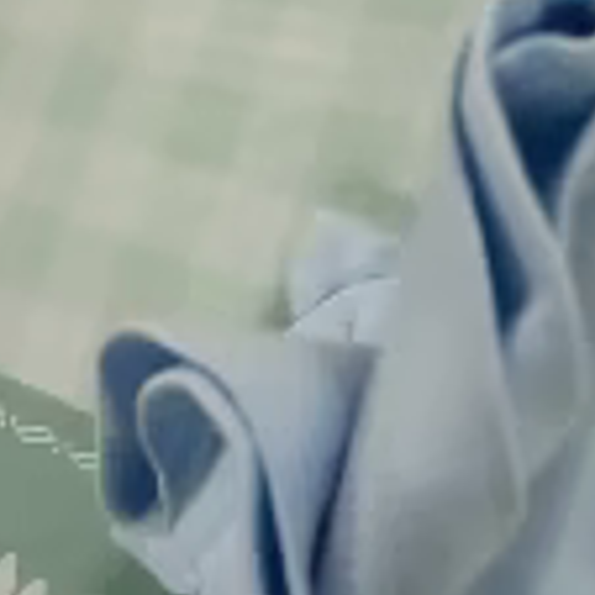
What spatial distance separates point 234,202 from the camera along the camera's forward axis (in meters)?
0.510

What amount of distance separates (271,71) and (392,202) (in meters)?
0.090

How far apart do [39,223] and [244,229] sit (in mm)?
115

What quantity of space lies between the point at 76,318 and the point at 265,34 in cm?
14.8

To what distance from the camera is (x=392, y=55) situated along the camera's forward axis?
0.492 m

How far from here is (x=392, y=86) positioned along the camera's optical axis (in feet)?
1.601

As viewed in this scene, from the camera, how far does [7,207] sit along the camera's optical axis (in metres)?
0.577

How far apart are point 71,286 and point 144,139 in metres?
0.073

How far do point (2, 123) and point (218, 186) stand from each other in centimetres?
13.6

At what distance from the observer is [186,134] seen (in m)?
0.533

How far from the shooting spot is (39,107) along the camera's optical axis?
583 mm

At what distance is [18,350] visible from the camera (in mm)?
551

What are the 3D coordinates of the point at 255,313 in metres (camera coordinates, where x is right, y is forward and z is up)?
(-0.017, 0.490, -0.007)

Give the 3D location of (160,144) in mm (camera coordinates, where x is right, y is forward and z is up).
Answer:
(-60, 539, 67)

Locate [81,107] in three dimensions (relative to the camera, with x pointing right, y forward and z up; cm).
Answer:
(-9.9, 57.0, 8.7)

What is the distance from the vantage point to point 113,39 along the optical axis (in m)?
0.571

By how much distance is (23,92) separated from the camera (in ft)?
1.937

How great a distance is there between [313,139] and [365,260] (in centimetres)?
7.0
